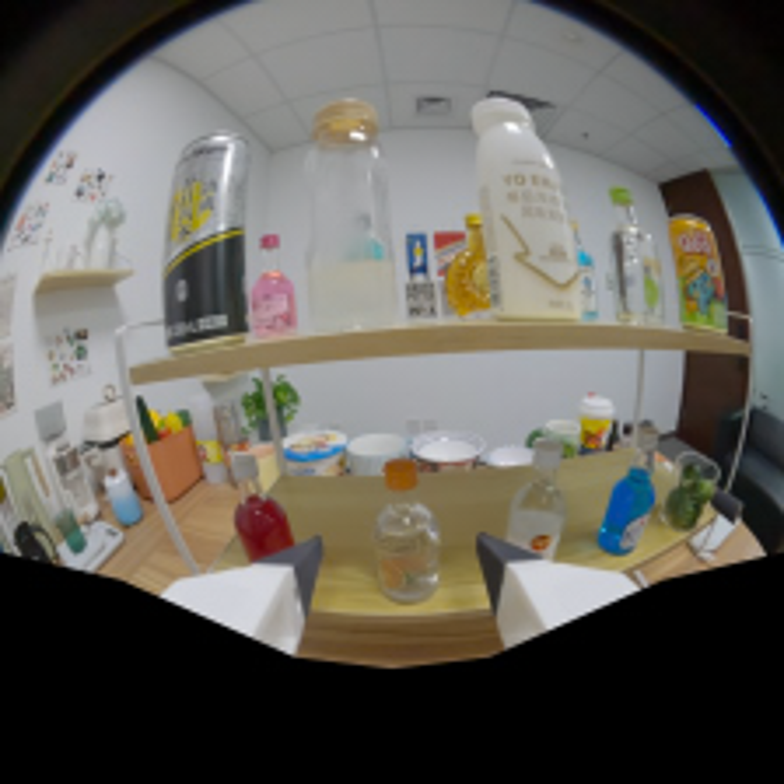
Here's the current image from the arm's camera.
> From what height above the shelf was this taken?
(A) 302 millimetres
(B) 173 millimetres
(B)
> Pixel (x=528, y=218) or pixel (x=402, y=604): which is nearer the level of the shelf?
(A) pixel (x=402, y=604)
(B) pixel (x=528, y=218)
(A)
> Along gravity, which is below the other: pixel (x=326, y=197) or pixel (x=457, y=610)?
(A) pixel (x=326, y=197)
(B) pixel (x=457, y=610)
(B)
